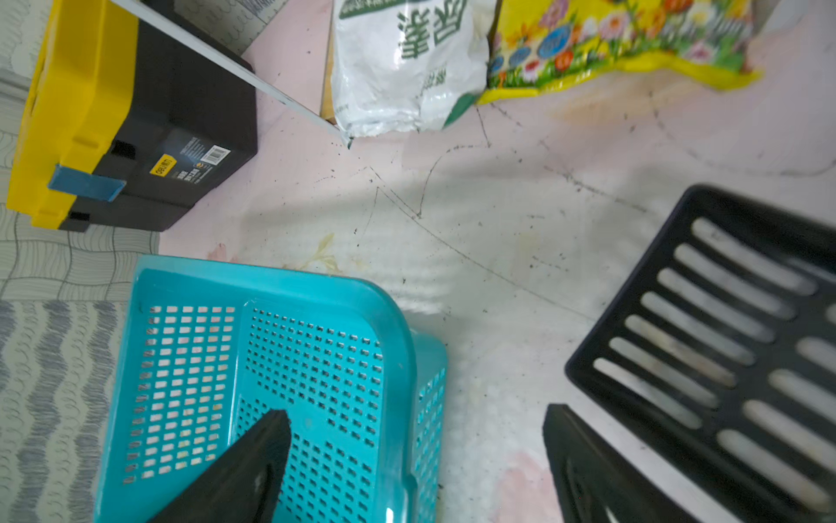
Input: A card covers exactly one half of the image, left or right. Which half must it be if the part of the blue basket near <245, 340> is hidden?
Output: Left
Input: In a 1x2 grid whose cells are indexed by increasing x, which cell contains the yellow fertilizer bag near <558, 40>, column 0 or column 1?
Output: Column 1
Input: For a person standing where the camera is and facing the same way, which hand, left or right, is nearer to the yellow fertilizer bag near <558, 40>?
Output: Right
